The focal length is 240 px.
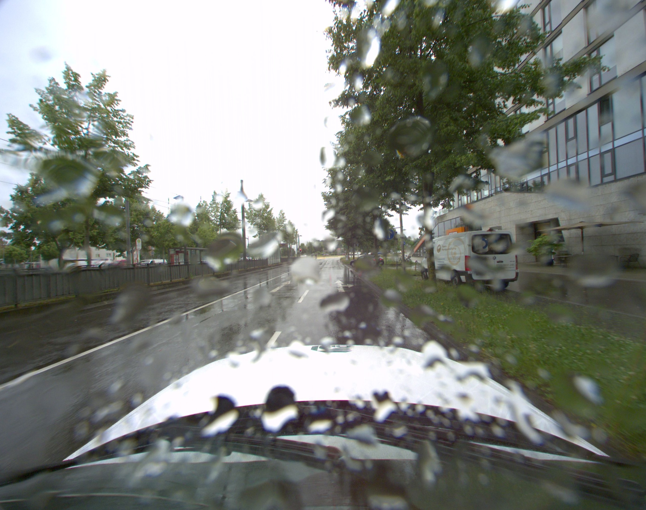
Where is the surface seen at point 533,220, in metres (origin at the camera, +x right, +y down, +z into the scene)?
(16.61, -2.60, 19.43)

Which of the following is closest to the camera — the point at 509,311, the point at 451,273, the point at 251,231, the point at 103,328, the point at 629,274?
the point at 509,311

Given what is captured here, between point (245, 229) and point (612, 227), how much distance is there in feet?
86.0

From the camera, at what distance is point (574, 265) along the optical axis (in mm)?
16352

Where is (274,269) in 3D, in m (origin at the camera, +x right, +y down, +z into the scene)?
(-6.52, 1.91, 29.44)

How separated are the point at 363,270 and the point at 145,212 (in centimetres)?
3617

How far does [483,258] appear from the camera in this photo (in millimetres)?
9021

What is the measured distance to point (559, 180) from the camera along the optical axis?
17.5 meters

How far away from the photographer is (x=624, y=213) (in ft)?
44.2

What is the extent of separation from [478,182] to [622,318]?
4.40m

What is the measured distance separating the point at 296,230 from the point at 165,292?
37735 millimetres

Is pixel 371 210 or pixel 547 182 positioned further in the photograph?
pixel 547 182

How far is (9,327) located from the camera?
5.46 meters

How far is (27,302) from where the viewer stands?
20.5 ft

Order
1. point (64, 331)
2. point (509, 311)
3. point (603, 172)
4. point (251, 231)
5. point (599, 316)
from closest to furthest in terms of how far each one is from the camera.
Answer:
point (509, 311)
point (599, 316)
point (64, 331)
point (603, 172)
point (251, 231)

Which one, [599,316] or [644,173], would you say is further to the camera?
[644,173]

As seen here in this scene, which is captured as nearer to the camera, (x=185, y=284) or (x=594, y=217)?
(x=185, y=284)

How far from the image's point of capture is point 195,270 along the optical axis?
13827mm

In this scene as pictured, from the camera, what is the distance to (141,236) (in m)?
40.8

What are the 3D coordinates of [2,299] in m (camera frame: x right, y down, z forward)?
(-7.71, 1.08, 5.73)

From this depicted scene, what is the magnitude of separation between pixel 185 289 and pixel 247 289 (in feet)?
9.90

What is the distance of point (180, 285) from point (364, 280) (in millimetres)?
9853

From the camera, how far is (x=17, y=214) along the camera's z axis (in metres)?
24.4
